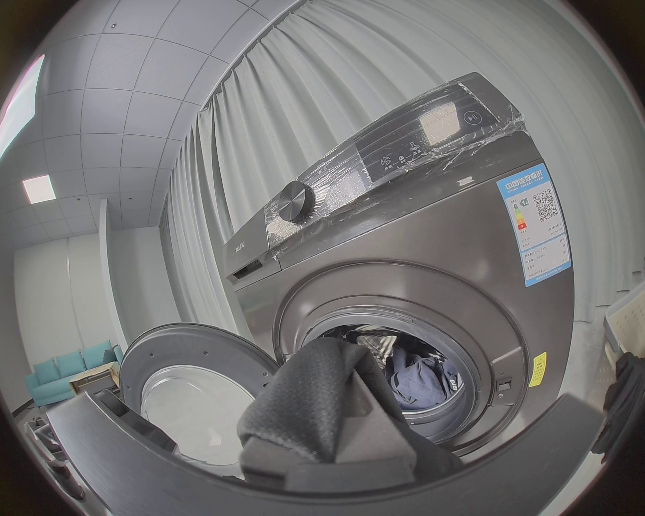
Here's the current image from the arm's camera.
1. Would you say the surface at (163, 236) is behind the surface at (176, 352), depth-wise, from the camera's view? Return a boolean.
true
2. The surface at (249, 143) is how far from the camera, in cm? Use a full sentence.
From the viewpoint of this photo, the surface at (249, 143) is 102.5 centimeters away.
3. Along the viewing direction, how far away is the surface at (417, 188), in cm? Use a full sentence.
From the lens, the surface at (417, 188) is about 16.0 centimeters away.
